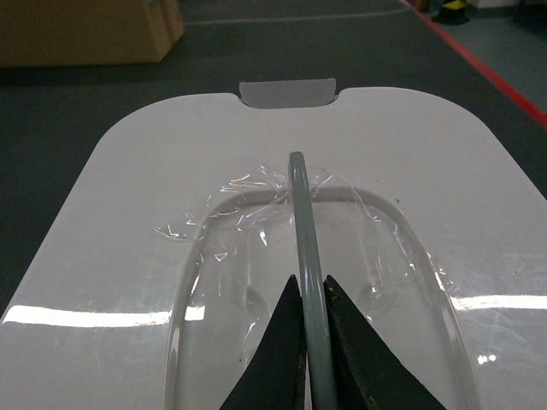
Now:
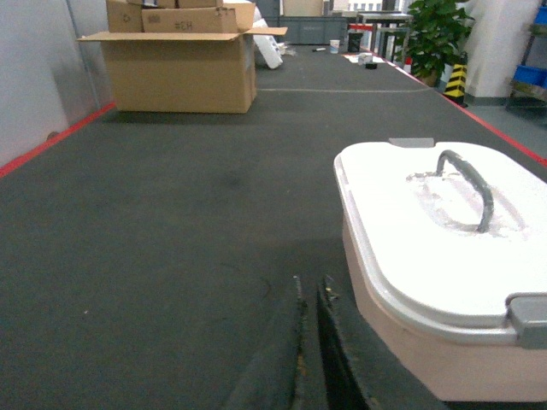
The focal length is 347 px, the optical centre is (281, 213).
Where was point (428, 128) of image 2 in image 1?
[394, 72]
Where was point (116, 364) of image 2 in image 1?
out of view
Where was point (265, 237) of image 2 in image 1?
hidden
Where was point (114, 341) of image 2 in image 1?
out of view
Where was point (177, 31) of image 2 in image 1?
out of view
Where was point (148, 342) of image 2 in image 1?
out of view
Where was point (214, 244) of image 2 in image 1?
hidden
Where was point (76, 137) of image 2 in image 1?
out of view
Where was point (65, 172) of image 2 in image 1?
out of view
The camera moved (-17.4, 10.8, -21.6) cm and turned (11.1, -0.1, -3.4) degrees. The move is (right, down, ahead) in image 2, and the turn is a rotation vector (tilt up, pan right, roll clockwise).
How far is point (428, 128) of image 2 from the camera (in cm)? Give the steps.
Match in image 1: (394, 72)
Lens distortion: small
Corrected for the turn = (394, 72) rotated by (-11.1, 0.1, 3.4) degrees = (394, 152)
Disparity in x = 394 - 428 = -34 px
Pixels from centre = 394 - 281 = 113 px
Depth = (focal length * move right - pixels from centre * move ahead) / disparity = (347 * (-17.4) - 113 * (-21.6)) / (-34) = (-6037.8 - (-2440.8)) / (-34) = -3597 / (-34) = 105.8 cm
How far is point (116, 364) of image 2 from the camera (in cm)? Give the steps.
Match in image 1: out of view, so can't triangulate
Depth ~ 37.7 cm
